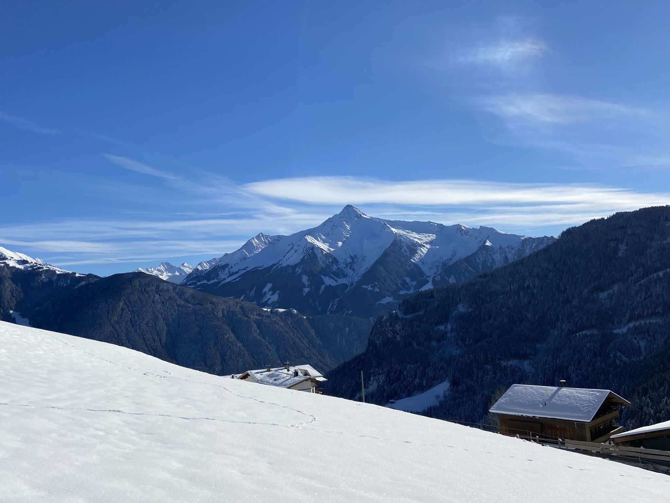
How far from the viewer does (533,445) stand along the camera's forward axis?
15945mm

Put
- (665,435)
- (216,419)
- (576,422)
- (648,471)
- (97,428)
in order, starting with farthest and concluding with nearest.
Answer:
(576,422)
(665,435)
(648,471)
(216,419)
(97,428)

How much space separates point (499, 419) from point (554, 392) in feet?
20.3

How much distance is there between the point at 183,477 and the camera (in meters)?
6.24

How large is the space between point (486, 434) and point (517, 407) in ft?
110

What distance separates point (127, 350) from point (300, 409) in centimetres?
1153

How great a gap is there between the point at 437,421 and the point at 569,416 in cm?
3307

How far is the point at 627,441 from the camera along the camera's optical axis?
29.9 m

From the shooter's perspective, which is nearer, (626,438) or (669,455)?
(669,455)

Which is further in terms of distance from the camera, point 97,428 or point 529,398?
point 529,398

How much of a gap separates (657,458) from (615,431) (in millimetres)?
28651

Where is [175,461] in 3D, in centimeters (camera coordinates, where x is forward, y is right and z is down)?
(689, -236, 311)

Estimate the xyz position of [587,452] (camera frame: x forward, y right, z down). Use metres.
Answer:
(26.91, 14.62, 11.62)

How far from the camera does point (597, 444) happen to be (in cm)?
2491

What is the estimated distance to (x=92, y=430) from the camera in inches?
322

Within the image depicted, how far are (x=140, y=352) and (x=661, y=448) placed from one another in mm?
30292

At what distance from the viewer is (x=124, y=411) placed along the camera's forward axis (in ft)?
32.6

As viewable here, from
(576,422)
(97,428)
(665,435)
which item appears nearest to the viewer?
(97,428)

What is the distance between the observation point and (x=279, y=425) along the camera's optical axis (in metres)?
10.8

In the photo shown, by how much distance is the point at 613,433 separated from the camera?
46.2m

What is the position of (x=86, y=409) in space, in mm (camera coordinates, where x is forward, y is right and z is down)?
(9750, -5229, 3311)

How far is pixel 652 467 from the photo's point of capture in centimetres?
2258
